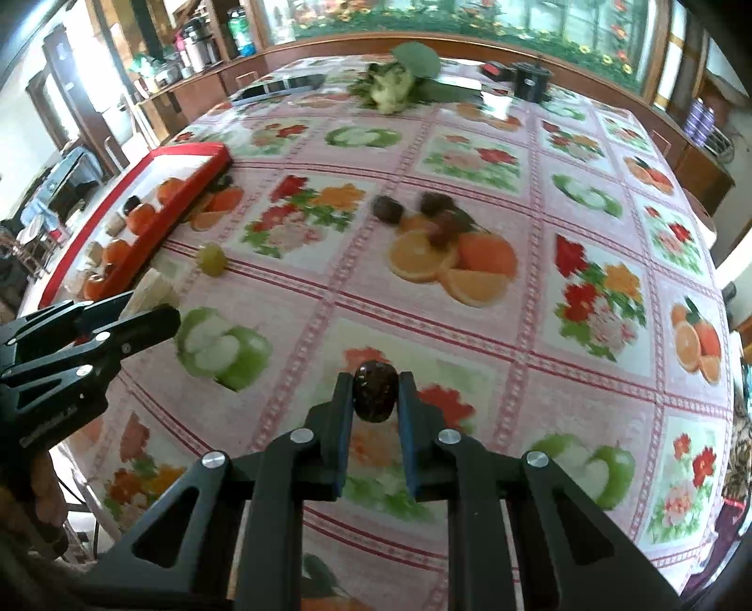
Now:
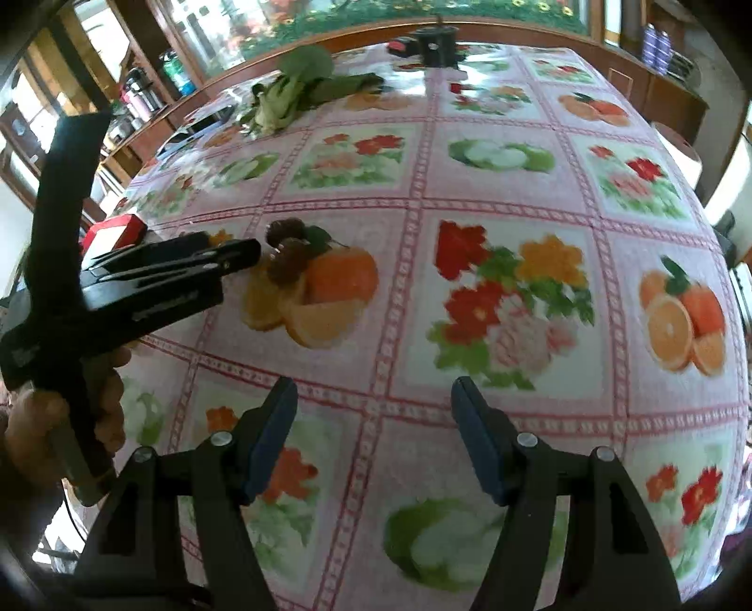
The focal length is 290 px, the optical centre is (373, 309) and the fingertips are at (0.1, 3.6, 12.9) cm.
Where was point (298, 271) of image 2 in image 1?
[448, 240]
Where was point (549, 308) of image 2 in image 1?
[622, 311]
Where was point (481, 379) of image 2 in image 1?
[587, 349]
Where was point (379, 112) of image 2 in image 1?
[489, 127]
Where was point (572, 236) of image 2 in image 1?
[634, 268]
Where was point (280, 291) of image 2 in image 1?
[432, 253]
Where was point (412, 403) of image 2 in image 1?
[547, 358]
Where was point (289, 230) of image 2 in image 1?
[445, 204]
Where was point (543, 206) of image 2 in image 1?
[617, 242]
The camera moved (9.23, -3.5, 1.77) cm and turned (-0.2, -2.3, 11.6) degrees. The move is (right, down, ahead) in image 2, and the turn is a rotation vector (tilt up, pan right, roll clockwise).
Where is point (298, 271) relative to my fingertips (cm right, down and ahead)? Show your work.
Match in image 1: (448, 240)
Lens distortion: small
Without the rotation = (448, 240) rotated by (0.2, 2.3, -11.6) degrees = (445, 223)
Disparity in x = 445 - 298 = 147 px
Pixels from centre = 445 - 373 = 72 px
Depth = (focal length · move right - pixels from centre · move ahead) / disparity = (290 · 9.23 - 72 · 1.77) / 147 = (2676.7 - 127.44) / 147 = 2549.26 / 147 = 17.3 cm
Right of the camera = (x - centre x) · depth / focal length = (298 - 373) · 17.3 / 290 = -4.5 cm
Down from the camera = (y - centre y) · depth / focal length = (271 - 309) · 17.3 / 290 = -2.3 cm
From the fingertips = (right, down, depth) - fingertips = (-4.5, -2.3, 17.3) - (0.1, 3.6, 12.9) = (-4.6, -5.9, 4.4) cm
If I closed now, would that point be between the fingertips? no
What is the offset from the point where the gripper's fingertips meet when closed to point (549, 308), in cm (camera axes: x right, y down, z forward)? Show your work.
Match in image 1: (622, 311)
Lens distortion: too large to triangulate
Depth by eye ≈ 12.4 cm
Right of the camera ≈ 8.7 cm
Down from the camera ≈ -0.1 cm
From the fingertips = (right, down, depth) - fingertips = (8.7, -0.1, 12.4) - (0.1, 3.6, 12.9) = (8.6, -3.7, -0.5) cm
If I closed now, would that point be between the fingertips? no
